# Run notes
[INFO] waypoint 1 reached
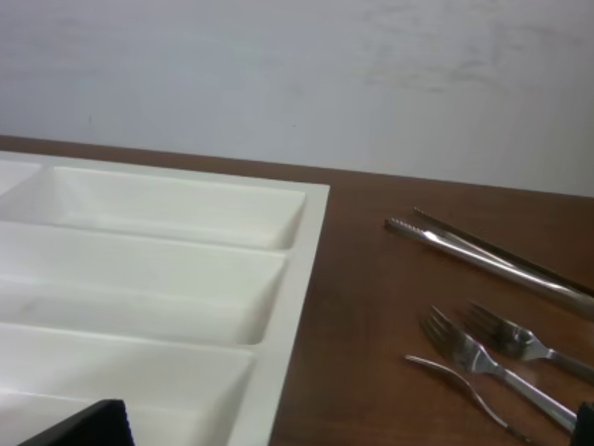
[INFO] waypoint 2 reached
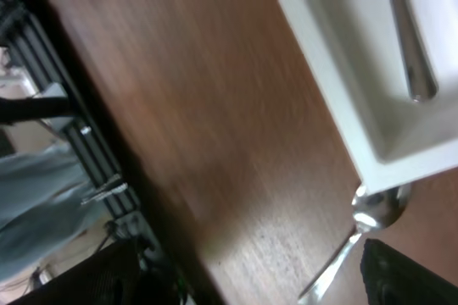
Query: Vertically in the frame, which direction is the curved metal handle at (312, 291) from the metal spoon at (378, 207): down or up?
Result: down
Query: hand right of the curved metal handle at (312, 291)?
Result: nope
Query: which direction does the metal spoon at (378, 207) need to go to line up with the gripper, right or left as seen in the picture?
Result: left
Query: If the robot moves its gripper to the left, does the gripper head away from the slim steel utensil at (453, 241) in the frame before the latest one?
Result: yep
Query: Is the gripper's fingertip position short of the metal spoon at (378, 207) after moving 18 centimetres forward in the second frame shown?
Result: nope
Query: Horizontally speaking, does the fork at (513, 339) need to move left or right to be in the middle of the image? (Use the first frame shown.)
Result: left
